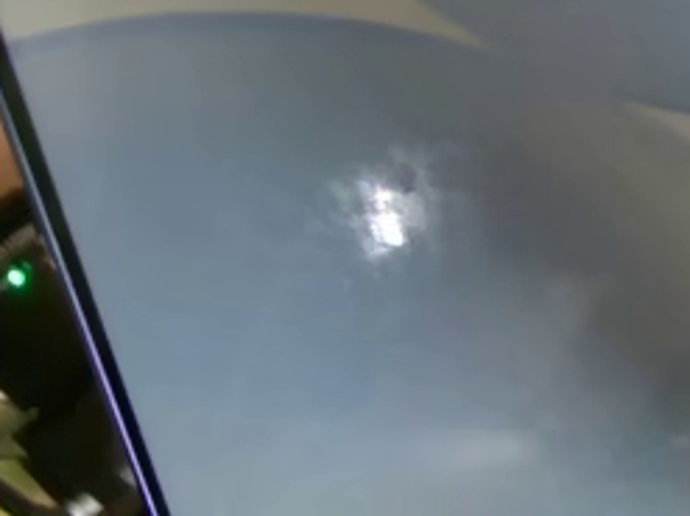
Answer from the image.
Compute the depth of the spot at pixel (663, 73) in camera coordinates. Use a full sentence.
The distance between the lens and the spot at pixel (663, 73) is 0.057 meters.
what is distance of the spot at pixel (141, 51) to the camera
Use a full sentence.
From where the picture was taken, the spot at pixel (141, 51) is about 0.063 meters away.
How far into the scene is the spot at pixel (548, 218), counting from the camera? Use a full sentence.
From where the picture was taken, the spot at pixel (548, 218) is about 0.065 meters away.
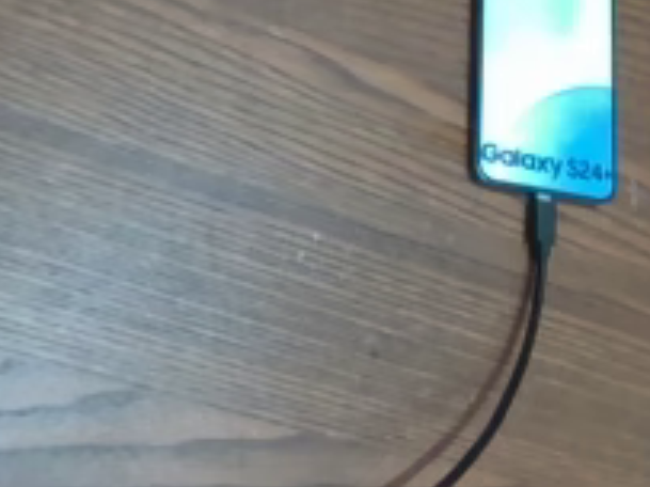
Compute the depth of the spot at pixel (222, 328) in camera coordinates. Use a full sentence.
The distance between the lens and the spot at pixel (222, 328) is 0.410 meters.
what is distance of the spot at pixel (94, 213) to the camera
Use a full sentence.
From where the picture was taken, the spot at pixel (94, 213) is about 0.395 meters away.
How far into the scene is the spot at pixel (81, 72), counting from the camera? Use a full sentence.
From where the picture was taken, the spot at pixel (81, 72) is about 0.401 meters away.
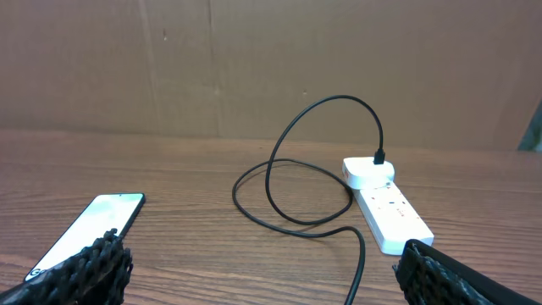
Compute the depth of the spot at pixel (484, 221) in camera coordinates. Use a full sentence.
The distance between the lens and the spot at pixel (484, 221) is 0.377 meters.
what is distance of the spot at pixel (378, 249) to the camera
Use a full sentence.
From where the picture was taken, the spot at pixel (378, 249) is about 0.331 meters away.
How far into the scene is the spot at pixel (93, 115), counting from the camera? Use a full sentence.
From where the picture was taken, the spot at pixel (93, 115) is about 0.661 meters away.
